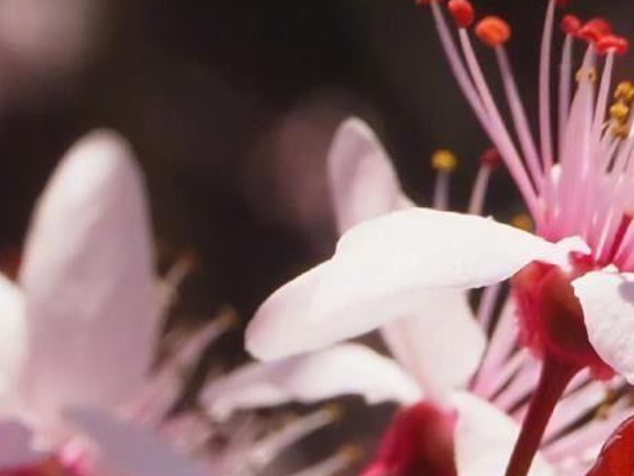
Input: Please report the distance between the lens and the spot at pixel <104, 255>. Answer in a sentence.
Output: Relative to the camera, the spot at pixel <104, 255> sits at a depth of 5.7 in.
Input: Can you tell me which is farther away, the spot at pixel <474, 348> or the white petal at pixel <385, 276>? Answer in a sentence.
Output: As for the spot at pixel <474, 348> and the white petal at pixel <385, 276>, the farther away is the spot at pixel <474, 348>.
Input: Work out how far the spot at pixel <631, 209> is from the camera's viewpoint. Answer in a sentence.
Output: The spot at pixel <631, 209> appears at a camera distance of 5.1 in.
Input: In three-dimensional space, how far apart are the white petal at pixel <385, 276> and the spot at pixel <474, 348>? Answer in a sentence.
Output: The distance separating the white petal at pixel <385, 276> and the spot at pixel <474, 348> is roughly 0.8 in.
